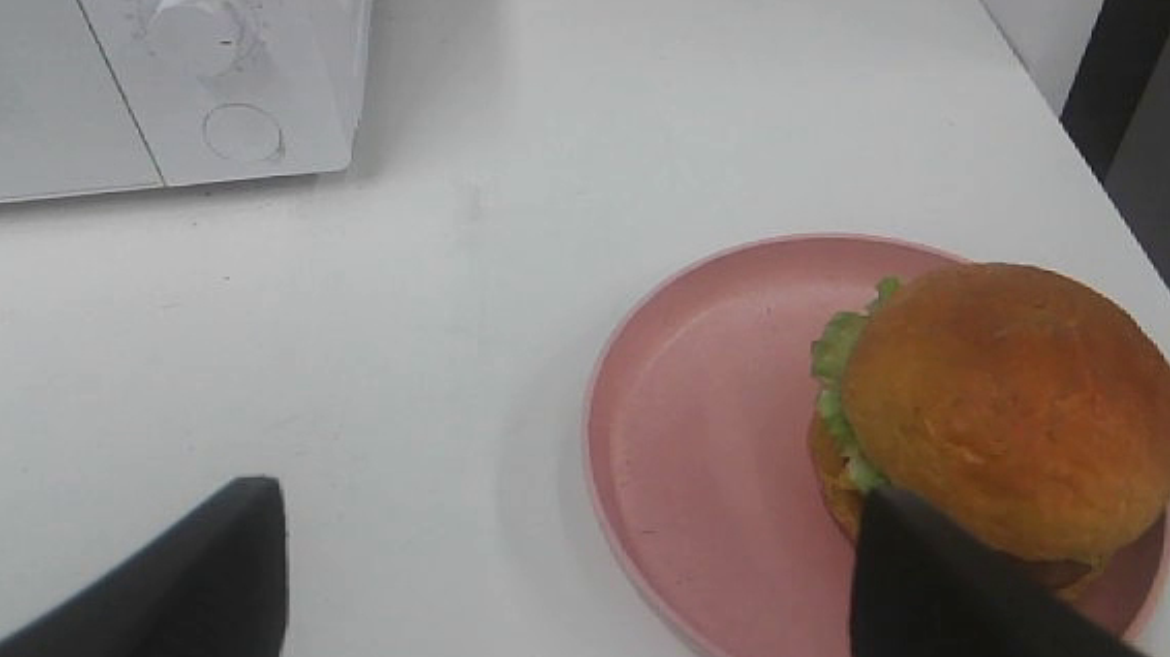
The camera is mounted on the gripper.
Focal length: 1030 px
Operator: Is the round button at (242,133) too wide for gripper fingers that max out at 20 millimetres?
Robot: yes
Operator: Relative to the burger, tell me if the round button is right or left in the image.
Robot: left
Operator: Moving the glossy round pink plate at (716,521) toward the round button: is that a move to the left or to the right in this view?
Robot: left
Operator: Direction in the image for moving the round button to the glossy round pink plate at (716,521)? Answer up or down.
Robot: down
